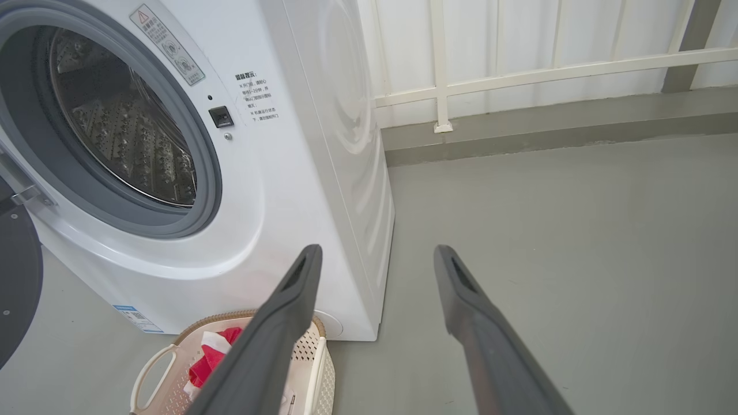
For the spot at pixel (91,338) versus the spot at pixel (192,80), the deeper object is the spot at pixel (91,338).
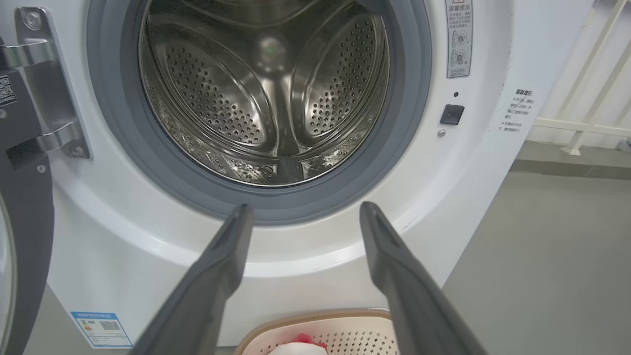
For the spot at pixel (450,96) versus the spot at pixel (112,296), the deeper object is the spot at pixel (112,296).
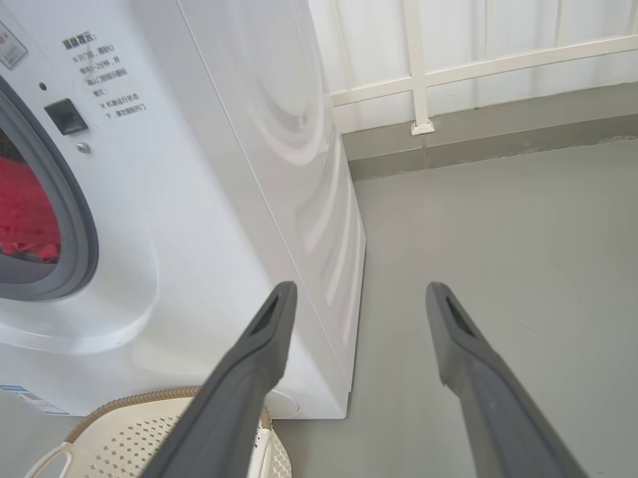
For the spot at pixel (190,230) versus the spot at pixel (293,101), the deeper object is the spot at pixel (293,101).
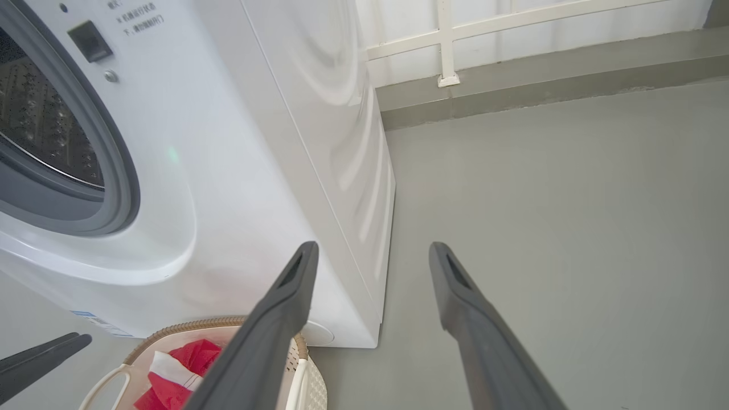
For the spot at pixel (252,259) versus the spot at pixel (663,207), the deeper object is the spot at pixel (663,207).
